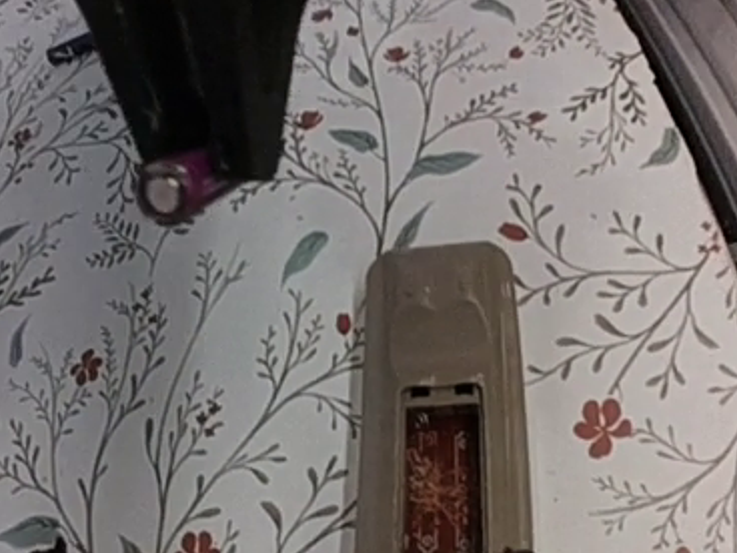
- Depth to the spot at pixel (559, 163), please. Give it in metres.
- 0.262 m
- Depth to the spot at pixel (563, 267), please. Give it in metres.
- 0.236 m
- Depth to the spot at pixel (81, 427), please. Give it in metres.
- 0.229 m
